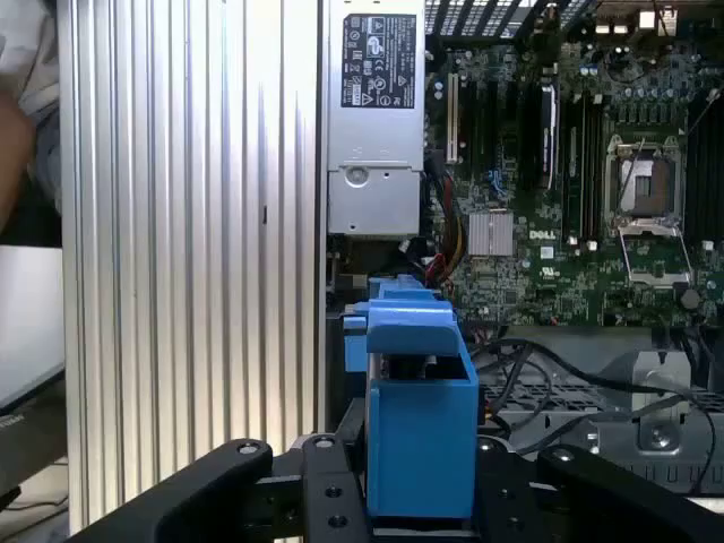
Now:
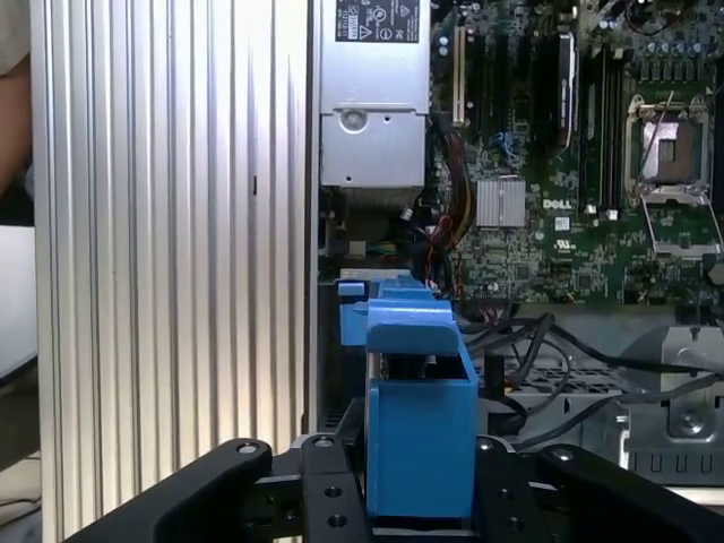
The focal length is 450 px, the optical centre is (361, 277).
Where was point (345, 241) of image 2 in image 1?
[349, 277]
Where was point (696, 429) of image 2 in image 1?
[663, 443]
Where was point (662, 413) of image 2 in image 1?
[633, 429]
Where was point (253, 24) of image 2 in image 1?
[264, 67]
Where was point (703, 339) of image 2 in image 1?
[669, 363]
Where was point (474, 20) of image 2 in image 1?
[467, 67]
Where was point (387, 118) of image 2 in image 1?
[386, 174]
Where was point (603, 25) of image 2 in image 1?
[584, 72]
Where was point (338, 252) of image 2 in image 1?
[343, 289]
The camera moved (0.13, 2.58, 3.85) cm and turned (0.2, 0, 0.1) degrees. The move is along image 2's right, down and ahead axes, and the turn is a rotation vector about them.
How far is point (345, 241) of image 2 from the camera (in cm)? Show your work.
Same point in image 1: (349, 277)
Lens distortion: small
Without the rotation = (349, 277) rotated by (-0.2, 0, -0.1) degrees = (349, 279)
Parallax in y = 279 - 241 = 38 px
Pixels from centre = 279 - 277 = 2 px
Depth = (focal length * move down - pixels from centre * move ahead) / parallax = (450 * 2.58 - 2 * 3.85) / 38 = (1161 - 7.7) / 38 = 1153.3 / 38 = 30.3 cm
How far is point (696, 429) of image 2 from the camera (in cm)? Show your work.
Same point in image 1: (663, 443)
Lens distortion: small
Without the rotation = (663, 443) rotated by (-0.2, 0, -0.1) degrees = (664, 444)
Parallax in x = 664 - 696 = -32 px
Pixels from centre = 664 - 361 = 303 px
Depth = (focal length * move right - pixels from centre * move ahead) / parallax = (450 * 0.13 - 303 * 3.85) / (-32) = (58.5 - 1166.55) / (-32) = -1108.05 / (-32) = 34.6 cm
